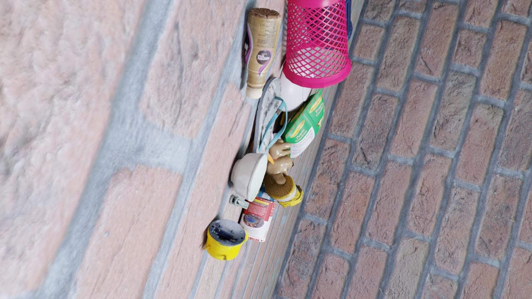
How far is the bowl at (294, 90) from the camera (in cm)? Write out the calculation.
Opposite edges: (280, 77), (310, 94)
Physical span ≈ 10.3 cm
Span in pixels = sqrt((310 - 280)^2 + (94 - 77)^2) = 34 px
Focal length ≈ 380 px
Distance = focal length * physical span / span in pixels = 380 * 10.3 / 34 = 115.1 cm
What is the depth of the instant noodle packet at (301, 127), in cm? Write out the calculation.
Opposite edges: (322, 88), (283, 140)
Physical span ≈ 20.7 cm
Span in pixels = sqrt((322 - 283)^2 + (140 - 88)^2) = 65 px
Distance = focal length * physical span / span in pixels = 380 * 20.7 / 65 = 121.0 cm
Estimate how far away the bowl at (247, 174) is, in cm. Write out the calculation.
Opposite edges: (260, 153), (245, 199)
Physical span ≈ 11.5 cm
Span in pixels = sqrt((260 - 245)^2 + (199 - 153)^2) = 48 px
Distance = focal length * physical span / span in pixels = 380 * 11.5 / 48 = 91.0 cm
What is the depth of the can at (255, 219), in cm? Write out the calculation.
Opposite edges: (262, 198), (250, 239)
Physical span ≈ 12.4 cm
Span in pixels = sqrt((262 - 250)^2 + (239 - 198)^2) = 43 px
Distance = focal length * physical span / span in pixels = 380 * 12.4 / 43 = 109.6 cm
